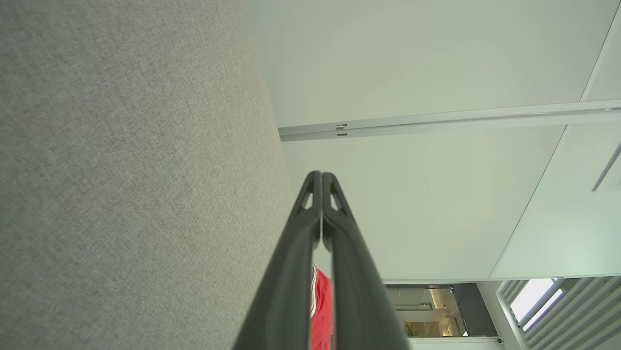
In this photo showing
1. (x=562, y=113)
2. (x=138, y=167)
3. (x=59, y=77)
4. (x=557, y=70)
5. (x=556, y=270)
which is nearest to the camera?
(x=59, y=77)

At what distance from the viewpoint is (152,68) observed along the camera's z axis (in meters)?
0.165

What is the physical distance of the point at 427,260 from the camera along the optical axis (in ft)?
3.918

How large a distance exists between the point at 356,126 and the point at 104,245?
2.429ft

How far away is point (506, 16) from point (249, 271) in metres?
0.829

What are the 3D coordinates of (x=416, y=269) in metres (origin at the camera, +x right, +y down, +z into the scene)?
(0.570, 0.557, 1.256)

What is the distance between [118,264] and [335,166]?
0.793 meters

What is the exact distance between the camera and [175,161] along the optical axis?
0.185 meters

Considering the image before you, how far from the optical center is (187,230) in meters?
0.195

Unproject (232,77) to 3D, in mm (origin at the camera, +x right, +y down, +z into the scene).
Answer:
(-92, -104, 278)

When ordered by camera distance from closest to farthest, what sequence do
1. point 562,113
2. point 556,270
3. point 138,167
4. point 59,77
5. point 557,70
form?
point 59,77
point 138,167
point 557,70
point 562,113
point 556,270

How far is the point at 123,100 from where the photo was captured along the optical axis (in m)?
0.144

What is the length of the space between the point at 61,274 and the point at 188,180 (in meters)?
0.099

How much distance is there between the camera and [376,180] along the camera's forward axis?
0.931 metres

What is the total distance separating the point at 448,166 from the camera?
2.853ft

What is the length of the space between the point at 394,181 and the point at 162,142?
87.9 cm

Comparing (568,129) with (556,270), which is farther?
(556,270)

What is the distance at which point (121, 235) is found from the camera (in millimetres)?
141

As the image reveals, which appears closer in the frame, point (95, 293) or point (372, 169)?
point (95, 293)

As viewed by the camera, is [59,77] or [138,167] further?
[138,167]

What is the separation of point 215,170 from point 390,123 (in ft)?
2.199

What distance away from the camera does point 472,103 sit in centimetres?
72.4

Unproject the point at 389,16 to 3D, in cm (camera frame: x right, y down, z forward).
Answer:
(20.5, -38.5, 60.5)
